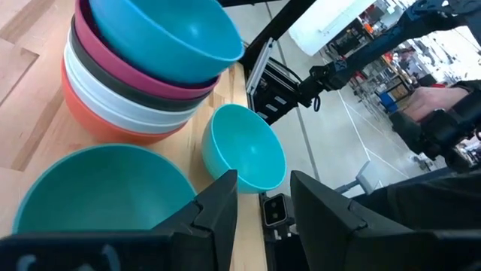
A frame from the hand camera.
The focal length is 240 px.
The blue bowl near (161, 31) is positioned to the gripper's left.
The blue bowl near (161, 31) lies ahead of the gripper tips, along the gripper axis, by 9 centimetres.
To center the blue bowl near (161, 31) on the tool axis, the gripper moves 7 centimetres to the left and 7 centimetres up.
